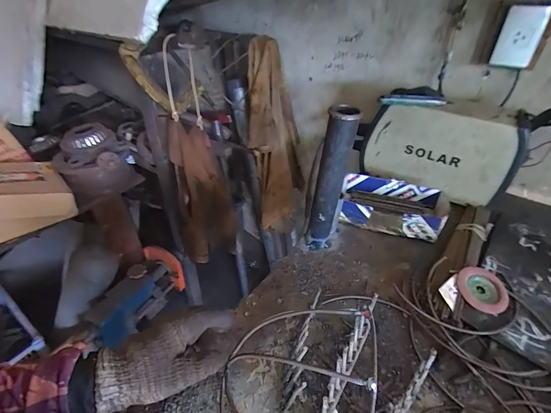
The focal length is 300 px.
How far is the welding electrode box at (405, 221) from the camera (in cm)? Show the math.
Edge pixels: (342, 192), (447, 213)
True size ≈ 25.7 cm
Apparent size = sqrt((447 - 342)^2 + (213 - 192)^2) = 107 px
Distance from the camera = focal length * true size / apparent size = 300 * 25.7 / 107 = 72.1 cm
